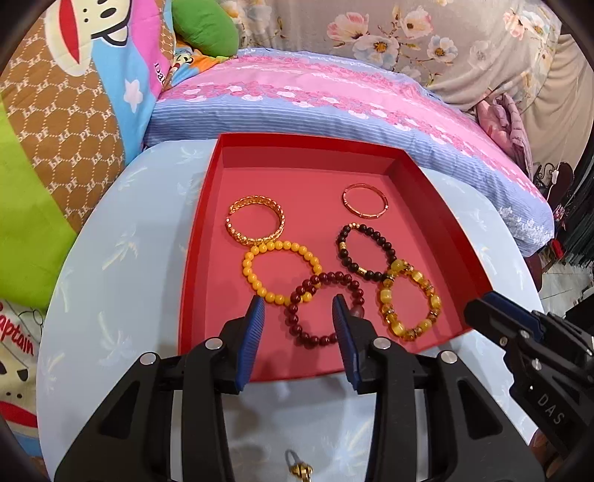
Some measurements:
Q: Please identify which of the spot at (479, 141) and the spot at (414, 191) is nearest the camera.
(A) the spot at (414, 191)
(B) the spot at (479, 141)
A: A
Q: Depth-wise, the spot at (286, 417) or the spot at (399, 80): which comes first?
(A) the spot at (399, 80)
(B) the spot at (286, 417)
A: B
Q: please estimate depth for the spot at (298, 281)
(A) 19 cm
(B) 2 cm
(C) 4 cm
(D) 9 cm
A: A
